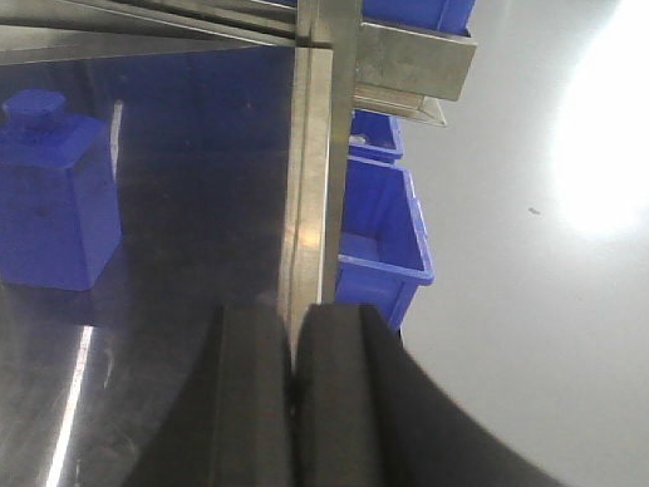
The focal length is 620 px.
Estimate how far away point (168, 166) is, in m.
0.415
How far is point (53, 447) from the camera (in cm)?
23.0
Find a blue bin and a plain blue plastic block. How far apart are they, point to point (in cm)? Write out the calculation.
Blue bin: at (383, 231), depth ≈ 133.6 cm
Plain blue plastic block: at (42, 173), depth ≈ 27.4 cm
Offset across the image ≈ 32.4 cm
Depth offset = 133.6 - 27.4 = 106.2 cm
Total distance = √(offset across the image² + depth offset²) = √(32.4² + 106.2²) = 111.0 cm
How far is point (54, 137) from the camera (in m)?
0.284
